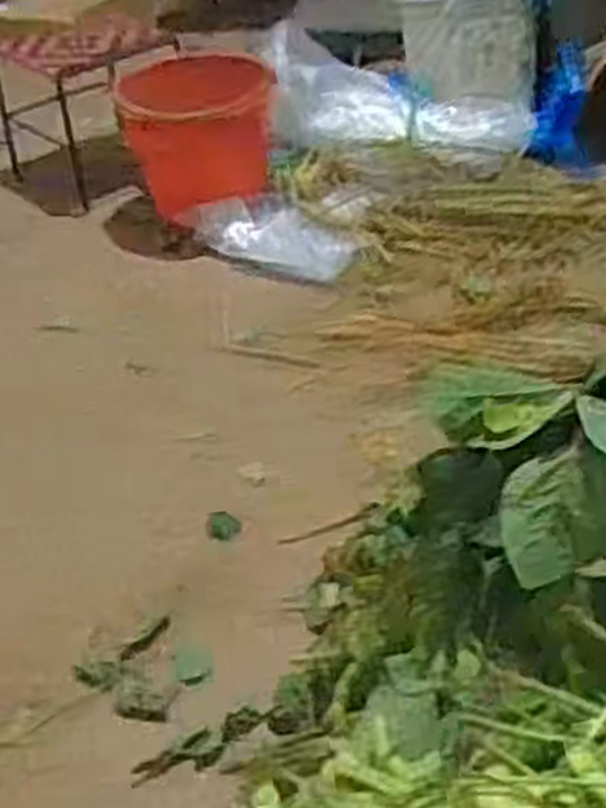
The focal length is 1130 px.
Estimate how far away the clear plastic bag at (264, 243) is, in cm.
169.0
